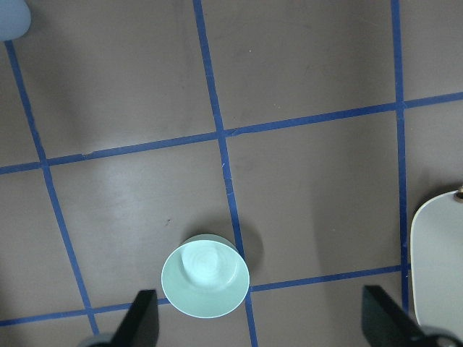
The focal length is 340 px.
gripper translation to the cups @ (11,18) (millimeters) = 254 to the left / 203 up / 225 forward
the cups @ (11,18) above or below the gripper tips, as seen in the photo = above
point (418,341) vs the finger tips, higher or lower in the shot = lower
